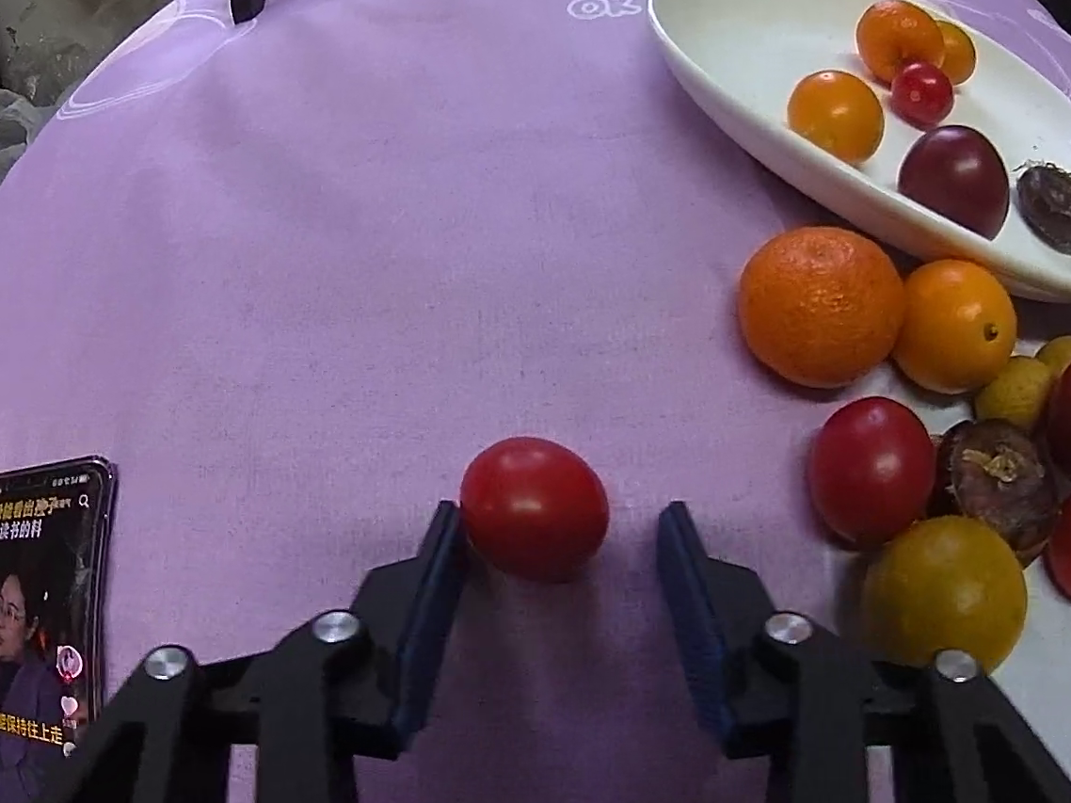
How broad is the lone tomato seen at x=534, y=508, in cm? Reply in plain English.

The width of the lone tomato seen at x=534, y=508 is 3.1 centimetres.

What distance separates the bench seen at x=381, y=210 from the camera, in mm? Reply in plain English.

In camera coordinates, the bench seen at x=381, y=210 has a depth of 181 millimetres.

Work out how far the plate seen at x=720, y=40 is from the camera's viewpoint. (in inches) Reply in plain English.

The camera sees the plate seen at x=720, y=40 at a depth of 9.1 inches.

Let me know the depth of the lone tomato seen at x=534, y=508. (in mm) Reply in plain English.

The lone tomato seen at x=534, y=508 is at a depth of 106 millimetres.

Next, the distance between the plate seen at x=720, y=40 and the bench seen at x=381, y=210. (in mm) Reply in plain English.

The plate seen at x=720, y=40 and the bench seen at x=381, y=210 are 176 millimetres apart.

